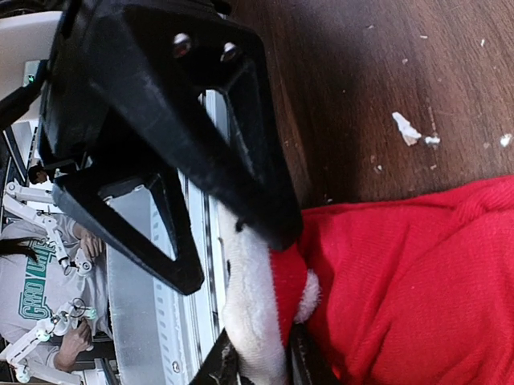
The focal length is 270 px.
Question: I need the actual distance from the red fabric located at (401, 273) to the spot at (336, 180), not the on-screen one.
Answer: About 1.5 in, straight-line.

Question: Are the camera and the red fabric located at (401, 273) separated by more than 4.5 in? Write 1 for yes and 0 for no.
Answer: 0

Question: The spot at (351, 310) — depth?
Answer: Looks like 2.9 in.

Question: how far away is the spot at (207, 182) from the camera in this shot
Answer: 2.6 in or so.

